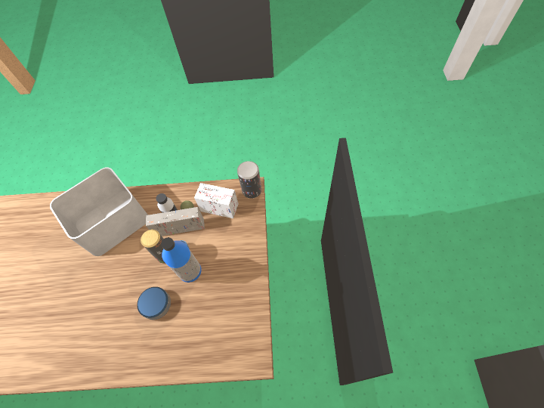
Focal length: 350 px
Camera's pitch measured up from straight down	29°
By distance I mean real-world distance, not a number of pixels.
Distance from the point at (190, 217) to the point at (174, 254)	180 millimetres
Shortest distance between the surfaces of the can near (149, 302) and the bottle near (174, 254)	51 millimetres
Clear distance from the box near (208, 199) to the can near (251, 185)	33 millimetres
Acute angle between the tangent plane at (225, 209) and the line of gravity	0°
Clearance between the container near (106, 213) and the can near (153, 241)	108 millimetres
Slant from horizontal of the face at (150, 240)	2°
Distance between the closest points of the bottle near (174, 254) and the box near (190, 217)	95 millimetres
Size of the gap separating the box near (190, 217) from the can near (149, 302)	169 millimetres
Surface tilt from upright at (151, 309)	90°
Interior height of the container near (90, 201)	130 millimetres
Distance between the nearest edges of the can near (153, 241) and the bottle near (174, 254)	34 millimetres
